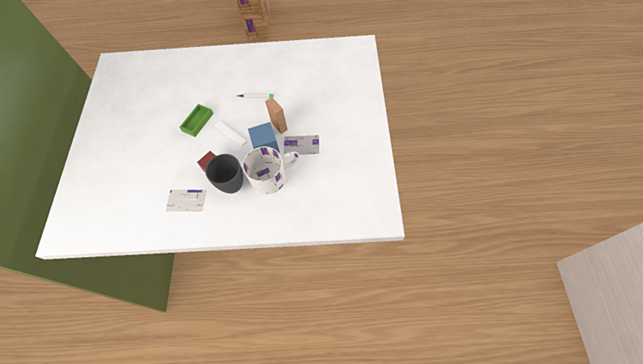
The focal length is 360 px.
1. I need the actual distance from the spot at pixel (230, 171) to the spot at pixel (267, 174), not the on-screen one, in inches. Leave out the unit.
3
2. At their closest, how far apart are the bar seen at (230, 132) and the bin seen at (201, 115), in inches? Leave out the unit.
1
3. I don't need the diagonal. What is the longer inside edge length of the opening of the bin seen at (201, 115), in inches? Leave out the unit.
3
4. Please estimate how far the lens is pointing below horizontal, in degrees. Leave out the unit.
63
